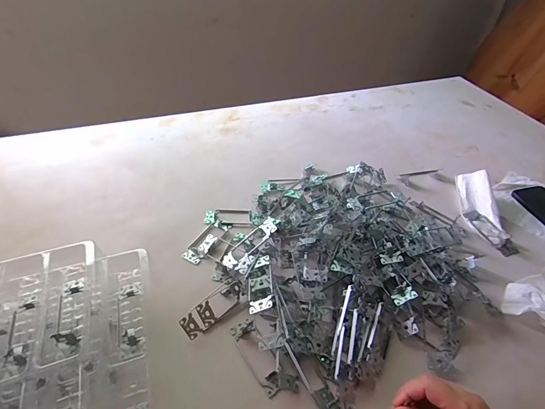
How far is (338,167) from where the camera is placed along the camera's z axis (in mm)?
751

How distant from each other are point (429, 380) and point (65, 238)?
584mm

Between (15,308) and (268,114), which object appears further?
(268,114)

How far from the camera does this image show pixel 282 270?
540mm

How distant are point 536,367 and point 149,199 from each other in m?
0.67

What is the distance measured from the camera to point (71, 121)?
1.55m

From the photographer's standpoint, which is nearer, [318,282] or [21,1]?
[318,282]

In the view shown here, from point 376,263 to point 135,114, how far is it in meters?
1.53

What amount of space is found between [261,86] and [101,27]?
87.8 centimetres

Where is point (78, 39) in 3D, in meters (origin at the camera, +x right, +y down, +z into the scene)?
(-0.846, -0.722, 1.446)

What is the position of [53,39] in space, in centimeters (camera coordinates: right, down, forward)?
(-92.9, -70.3, 140.4)

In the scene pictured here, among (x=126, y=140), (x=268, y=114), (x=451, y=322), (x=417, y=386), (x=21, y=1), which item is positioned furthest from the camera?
(x=21, y=1)

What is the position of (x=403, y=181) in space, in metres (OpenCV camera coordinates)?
(0.278, -0.049, 0.690)

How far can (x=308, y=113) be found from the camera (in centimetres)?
90.7

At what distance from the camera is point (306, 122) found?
0.87m

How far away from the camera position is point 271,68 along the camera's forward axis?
74.86 inches

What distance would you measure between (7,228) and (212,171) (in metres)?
0.38

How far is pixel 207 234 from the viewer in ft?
1.90

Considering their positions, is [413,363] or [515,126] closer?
[413,363]

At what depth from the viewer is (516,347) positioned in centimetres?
44.2

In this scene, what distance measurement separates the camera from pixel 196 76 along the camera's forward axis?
64.19 inches

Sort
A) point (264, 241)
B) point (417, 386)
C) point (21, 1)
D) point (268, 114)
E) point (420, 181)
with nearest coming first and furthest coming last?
point (417, 386)
point (264, 241)
point (420, 181)
point (268, 114)
point (21, 1)

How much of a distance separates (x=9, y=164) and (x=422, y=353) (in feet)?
2.88
